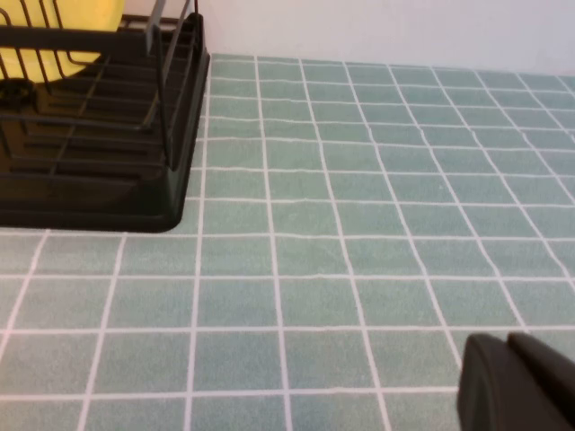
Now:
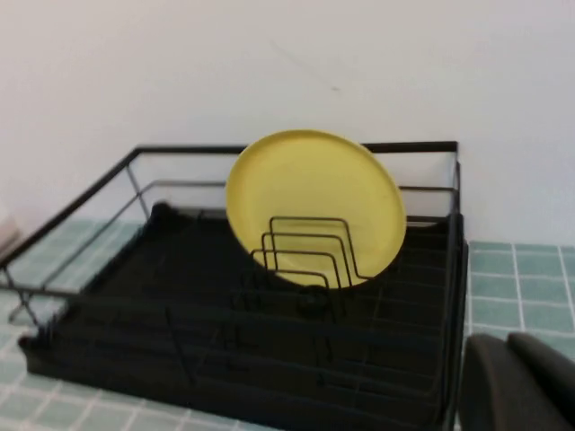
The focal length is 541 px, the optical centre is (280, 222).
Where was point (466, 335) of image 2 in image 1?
[203, 125]
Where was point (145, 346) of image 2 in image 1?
out of view
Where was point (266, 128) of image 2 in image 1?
out of view
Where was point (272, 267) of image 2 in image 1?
out of view
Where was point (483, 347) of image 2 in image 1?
on the gripper
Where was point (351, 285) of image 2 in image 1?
[63, 75]
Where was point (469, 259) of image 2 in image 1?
[210, 65]
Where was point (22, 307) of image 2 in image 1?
out of view
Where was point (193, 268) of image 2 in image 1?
out of view
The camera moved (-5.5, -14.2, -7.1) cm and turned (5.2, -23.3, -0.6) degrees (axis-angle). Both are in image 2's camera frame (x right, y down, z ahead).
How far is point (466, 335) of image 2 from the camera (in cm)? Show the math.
Match in image 1: (203, 125)
Lens distortion: small
Corrected for the turn = (203, 125) rotated by (-5.2, 23.3, 0.6) degrees = (428, 174)
Parallax in y = 174 - 335 = -161 px
Pixels from centre = 174 - 222 = -48 px
Depth = (focal length * move down - pixels from centre * move ahead) / parallax = (541 * (-14.2) - (-48) * (-7.1)) / (-161) = (-7682.2 - 340.8) / (-161) = -8023 / (-161) = 49.8 cm
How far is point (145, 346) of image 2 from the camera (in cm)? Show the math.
Match in image 1: out of view, so can't triangulate
Estimated depth: about 54.1 cm
